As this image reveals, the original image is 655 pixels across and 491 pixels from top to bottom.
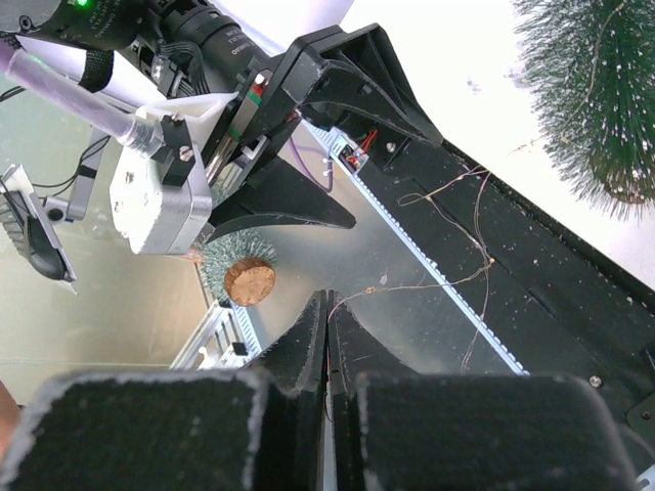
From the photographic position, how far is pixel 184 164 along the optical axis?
0.15m

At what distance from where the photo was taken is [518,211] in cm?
45.5

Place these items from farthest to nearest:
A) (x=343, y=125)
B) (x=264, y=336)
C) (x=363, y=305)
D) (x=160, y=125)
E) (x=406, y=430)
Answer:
(x=264, y=336)
(x=343, y=125)
(x=363, y=305)
(x=160, y=125)
(x=406, y=430)

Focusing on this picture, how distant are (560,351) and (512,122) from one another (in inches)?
10.76

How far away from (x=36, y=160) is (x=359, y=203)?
70.9 cm

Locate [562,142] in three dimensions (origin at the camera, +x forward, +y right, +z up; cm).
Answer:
(43.3, 25.2, 11.5)

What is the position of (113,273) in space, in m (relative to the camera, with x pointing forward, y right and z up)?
(1.223, -0.673, -0.078)

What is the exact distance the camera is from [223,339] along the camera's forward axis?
2.773ft

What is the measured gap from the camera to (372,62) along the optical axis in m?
0.23

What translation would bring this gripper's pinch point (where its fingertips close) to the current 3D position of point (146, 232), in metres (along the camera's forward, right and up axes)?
(0.011, -0.073, 0.023)

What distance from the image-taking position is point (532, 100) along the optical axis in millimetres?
459

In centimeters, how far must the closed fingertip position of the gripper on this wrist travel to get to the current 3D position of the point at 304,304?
53.5

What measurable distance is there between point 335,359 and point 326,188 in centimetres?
63.5

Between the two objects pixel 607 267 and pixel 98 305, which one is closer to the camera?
pixel 607 267

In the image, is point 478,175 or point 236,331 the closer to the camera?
point 478,175

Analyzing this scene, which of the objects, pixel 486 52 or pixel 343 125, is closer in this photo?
pixel 486 52

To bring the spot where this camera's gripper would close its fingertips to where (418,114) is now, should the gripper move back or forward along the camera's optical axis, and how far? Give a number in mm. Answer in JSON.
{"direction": "forward", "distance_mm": 93}

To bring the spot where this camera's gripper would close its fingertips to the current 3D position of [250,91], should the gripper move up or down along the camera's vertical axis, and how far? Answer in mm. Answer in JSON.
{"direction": "up", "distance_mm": 88}

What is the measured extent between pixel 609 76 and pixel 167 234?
0.42 metres

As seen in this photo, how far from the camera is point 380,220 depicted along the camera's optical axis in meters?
0.60

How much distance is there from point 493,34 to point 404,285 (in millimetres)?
360

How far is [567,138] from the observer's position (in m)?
0.43

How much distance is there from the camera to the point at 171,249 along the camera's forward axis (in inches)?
6.86

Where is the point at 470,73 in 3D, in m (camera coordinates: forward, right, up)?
(0.547, 0.191, 0.241)

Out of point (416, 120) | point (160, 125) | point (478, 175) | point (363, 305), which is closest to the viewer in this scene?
point (160, 125)

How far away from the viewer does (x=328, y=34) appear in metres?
0.19

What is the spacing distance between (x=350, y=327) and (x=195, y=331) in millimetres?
860
